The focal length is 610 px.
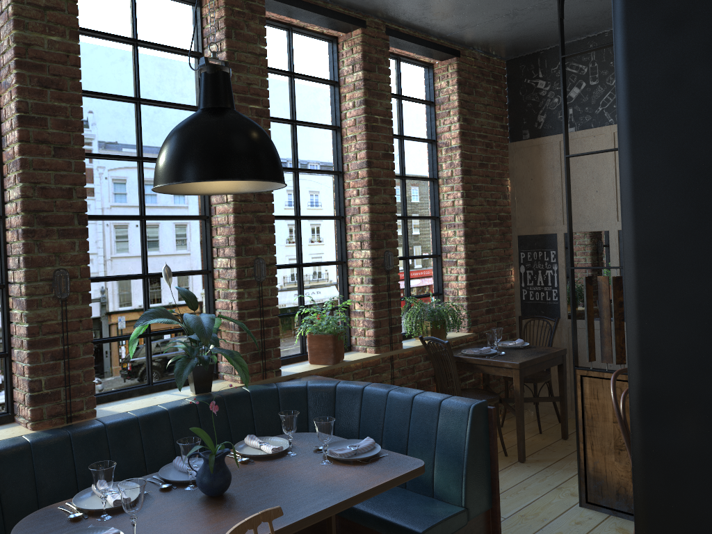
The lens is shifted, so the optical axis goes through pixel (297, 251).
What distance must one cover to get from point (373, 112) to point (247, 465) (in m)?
2.78

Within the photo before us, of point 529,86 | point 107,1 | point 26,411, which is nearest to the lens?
point 26,411

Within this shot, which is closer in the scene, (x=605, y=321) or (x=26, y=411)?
(x=26, y=411)

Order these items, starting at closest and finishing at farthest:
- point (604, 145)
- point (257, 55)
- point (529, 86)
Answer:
point (257, 55), point (604, 145), point (529, 86)

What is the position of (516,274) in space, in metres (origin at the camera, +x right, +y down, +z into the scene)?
(2.06, 0.22, 5.79)

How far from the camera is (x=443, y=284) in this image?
5.46 metres

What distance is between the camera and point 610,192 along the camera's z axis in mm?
5136

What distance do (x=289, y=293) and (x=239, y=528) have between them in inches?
117

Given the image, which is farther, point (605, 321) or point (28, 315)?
point (605, 321)

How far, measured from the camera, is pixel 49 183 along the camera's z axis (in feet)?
9.66

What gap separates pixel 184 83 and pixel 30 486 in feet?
7.86

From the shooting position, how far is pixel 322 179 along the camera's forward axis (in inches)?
180

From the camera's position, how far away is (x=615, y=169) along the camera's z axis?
5104mm

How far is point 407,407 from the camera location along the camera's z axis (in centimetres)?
320

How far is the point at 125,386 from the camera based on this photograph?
137 inches

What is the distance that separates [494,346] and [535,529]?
180 cm

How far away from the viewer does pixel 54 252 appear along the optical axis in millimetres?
2957

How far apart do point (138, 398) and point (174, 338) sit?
1.43 ft

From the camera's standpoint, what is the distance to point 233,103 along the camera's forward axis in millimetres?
2393

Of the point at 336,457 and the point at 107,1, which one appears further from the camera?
the point at 107,1

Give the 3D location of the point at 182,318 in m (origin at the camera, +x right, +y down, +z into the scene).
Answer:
(-0.65, 0.38, 3.44)

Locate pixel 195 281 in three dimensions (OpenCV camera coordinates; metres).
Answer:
(-0.63, 0.19, 3.81)

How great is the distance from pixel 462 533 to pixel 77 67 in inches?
115
